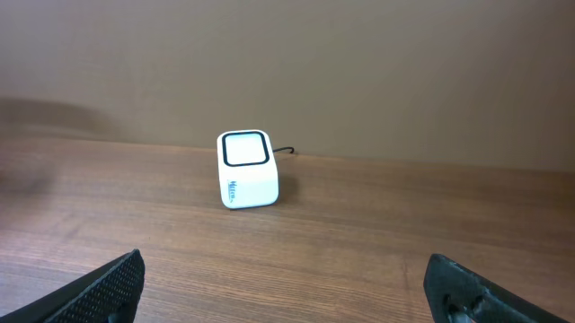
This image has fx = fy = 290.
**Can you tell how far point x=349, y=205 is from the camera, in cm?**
45.9 centimetres

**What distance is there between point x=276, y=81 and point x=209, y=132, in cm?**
19.9 centimetres

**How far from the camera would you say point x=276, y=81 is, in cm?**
58.6 centimetres

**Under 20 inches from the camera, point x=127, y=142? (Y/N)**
N

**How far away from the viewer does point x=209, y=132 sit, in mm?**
667 millimetres

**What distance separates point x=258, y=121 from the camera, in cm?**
63.4 centimetres

